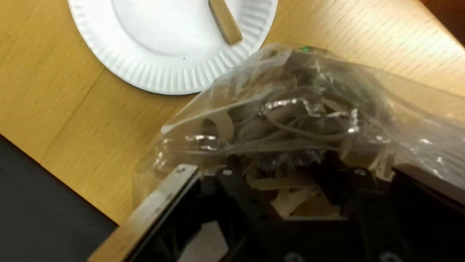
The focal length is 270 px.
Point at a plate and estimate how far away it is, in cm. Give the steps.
Position in the image: (154, 39)
Opposite edges: (89, 47), (259, 47)
Apparent size = 259 − 89 = 170 px
True size ≈ 19.1 cm
Distance from the camera = focal length × true size / apparent size = 270 × 19.1 / 170 = 30.3 cm
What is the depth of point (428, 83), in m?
0.287
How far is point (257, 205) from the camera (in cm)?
9.8
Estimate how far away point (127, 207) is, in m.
0.380
